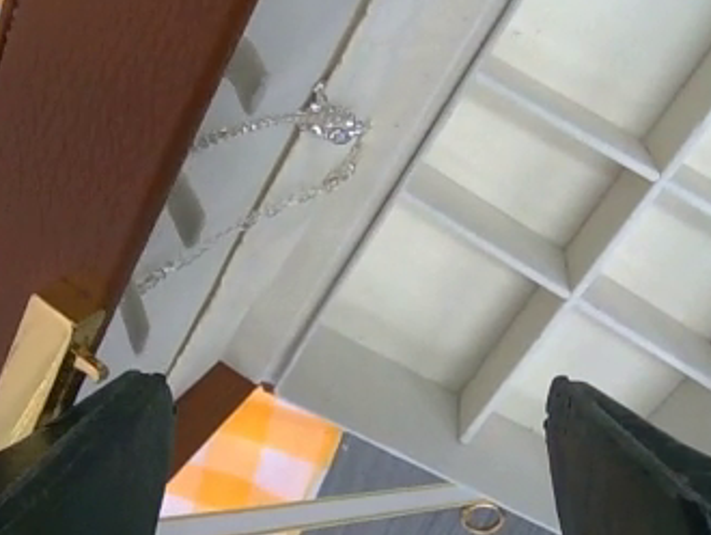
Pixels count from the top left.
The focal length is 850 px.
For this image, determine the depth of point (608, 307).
It's about 0.328 meters away.
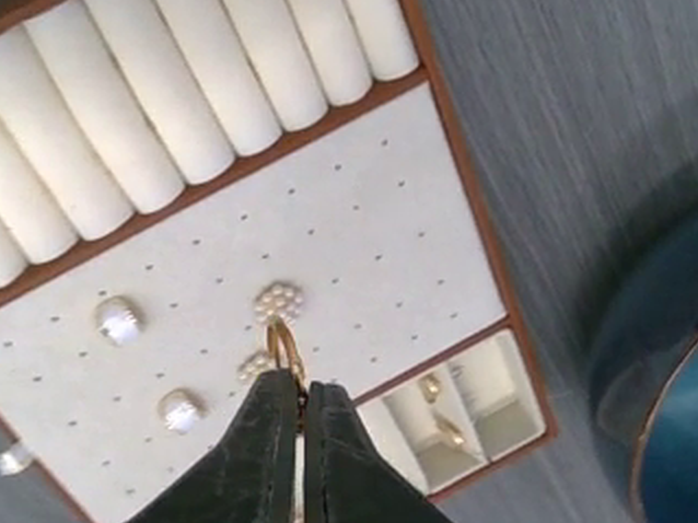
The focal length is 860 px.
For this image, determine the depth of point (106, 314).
It's about 0.229 meters away.
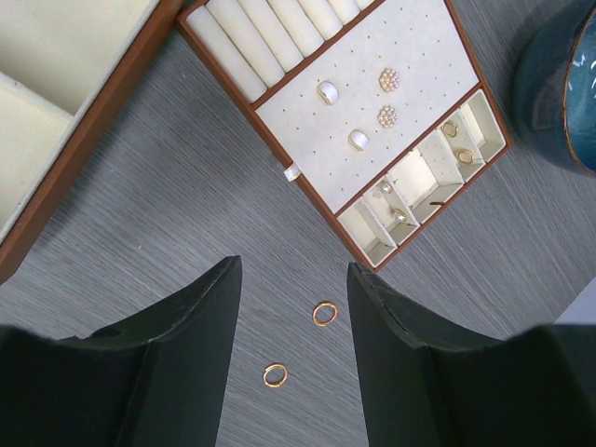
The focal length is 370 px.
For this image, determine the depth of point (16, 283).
It's about 0.219 meters away.
